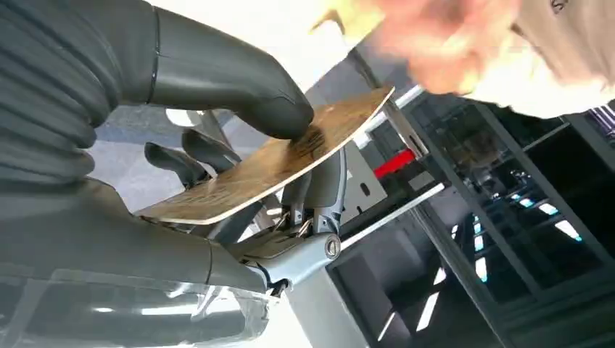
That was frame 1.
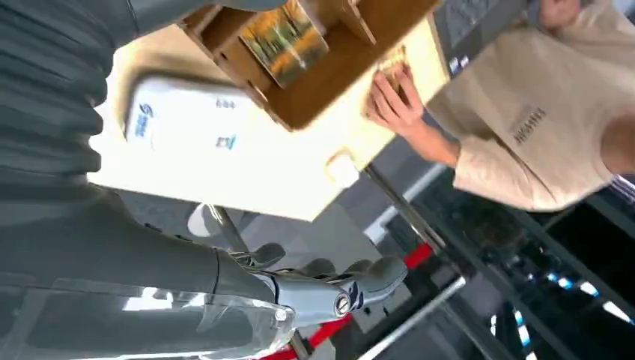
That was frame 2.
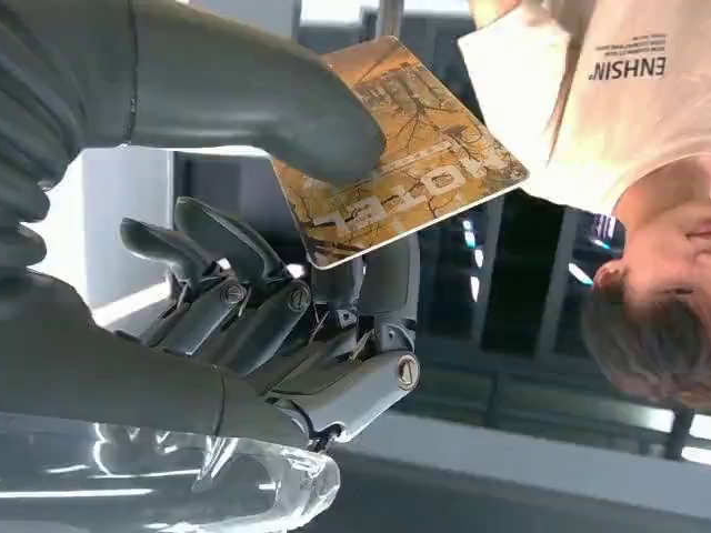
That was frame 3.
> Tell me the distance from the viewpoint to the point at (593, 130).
618 millimeters
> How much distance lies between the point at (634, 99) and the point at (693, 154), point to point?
100 millimeters
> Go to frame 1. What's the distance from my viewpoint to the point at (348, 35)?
547 millimeters
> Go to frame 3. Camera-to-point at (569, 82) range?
619 millimeters
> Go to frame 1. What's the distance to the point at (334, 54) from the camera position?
556 millimeters
